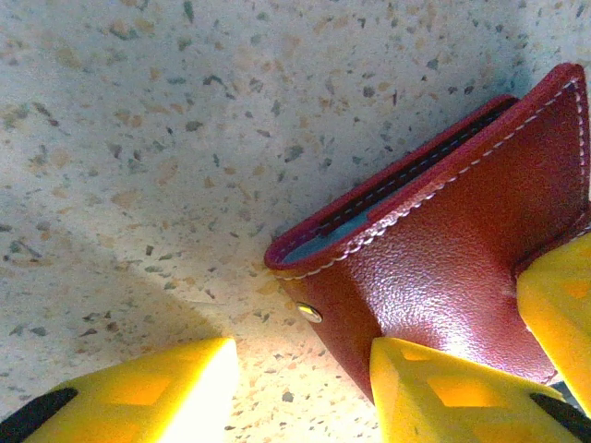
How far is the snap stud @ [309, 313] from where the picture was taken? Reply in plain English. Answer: The snap stud @ [309, 313] lies at roughly 81 mm from the camera.
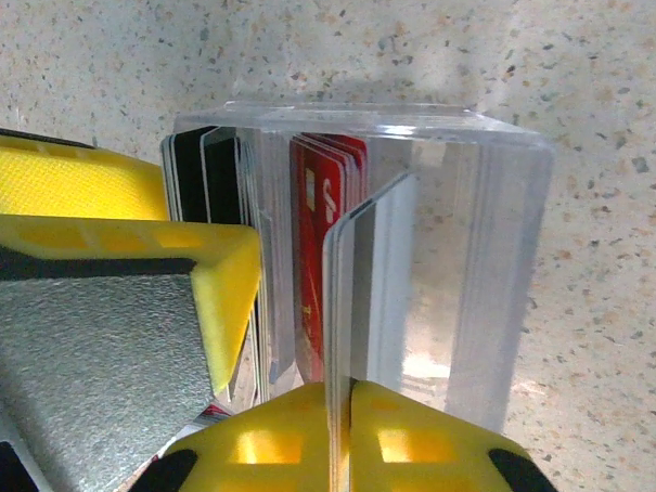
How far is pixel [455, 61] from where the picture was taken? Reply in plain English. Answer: Pixel [455, 61] lies at roughly 128 mm from the camera.
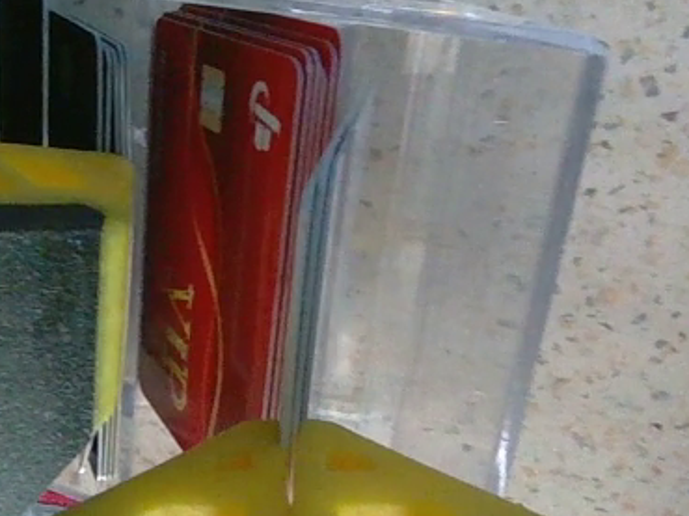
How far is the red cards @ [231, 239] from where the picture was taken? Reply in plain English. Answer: The red cards @ [231, 239] lies at roughly 123 mm from the camera.
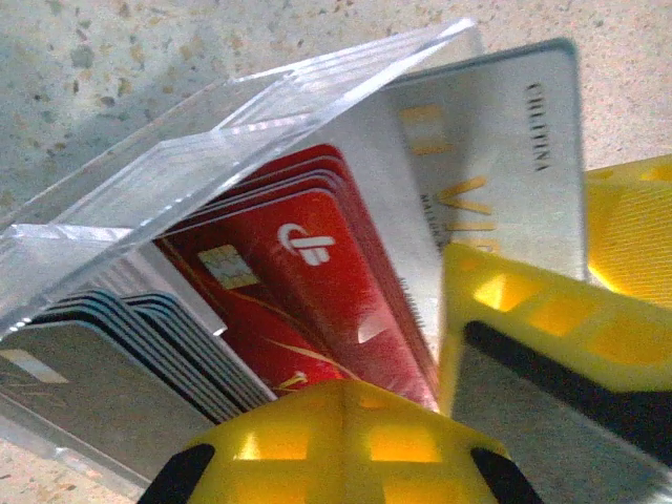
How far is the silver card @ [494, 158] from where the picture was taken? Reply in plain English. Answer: The silver card @ [494, 158] lies at roughly 82 mm from the camera.
